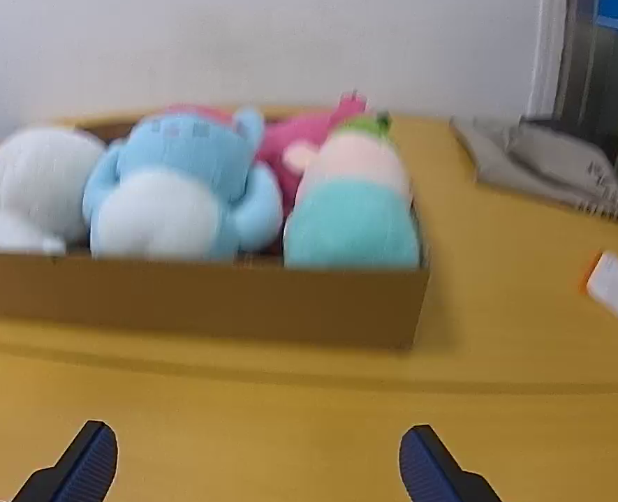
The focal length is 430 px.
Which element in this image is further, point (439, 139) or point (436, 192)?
point (439, 139)

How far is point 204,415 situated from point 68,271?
0.15 m

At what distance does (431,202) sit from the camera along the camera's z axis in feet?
1.84

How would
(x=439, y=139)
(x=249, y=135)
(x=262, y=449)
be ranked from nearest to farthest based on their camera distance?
(x=262, y=449) < (x=249, y=135) < (x=439, y=139)

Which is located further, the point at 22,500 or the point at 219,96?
the point at 219,96

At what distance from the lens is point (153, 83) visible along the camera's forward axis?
931 mm

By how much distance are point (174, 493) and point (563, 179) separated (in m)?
0.69

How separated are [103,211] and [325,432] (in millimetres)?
244

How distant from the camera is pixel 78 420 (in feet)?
0.82

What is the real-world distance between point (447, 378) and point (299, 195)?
19.0 cm

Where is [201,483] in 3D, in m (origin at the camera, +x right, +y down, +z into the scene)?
(-0.062, 0.139, 0.223)

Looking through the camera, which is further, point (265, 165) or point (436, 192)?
point (436, 192)

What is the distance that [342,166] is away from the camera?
1.089ft

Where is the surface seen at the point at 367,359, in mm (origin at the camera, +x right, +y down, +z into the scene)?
(46, 82, 319)

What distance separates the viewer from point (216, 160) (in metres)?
0.34

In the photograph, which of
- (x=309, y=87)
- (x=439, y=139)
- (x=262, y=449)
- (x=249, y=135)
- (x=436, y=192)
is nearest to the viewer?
(x=262, y=449)

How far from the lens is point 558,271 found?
1.444 feet

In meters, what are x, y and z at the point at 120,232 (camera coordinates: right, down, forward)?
(-0.146, -0.017, 0.311)

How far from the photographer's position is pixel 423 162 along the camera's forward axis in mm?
691

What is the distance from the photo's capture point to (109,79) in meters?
0.92

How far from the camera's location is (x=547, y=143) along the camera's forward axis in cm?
67.6

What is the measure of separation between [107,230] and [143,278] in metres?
0.06

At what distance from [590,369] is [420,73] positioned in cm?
79.3
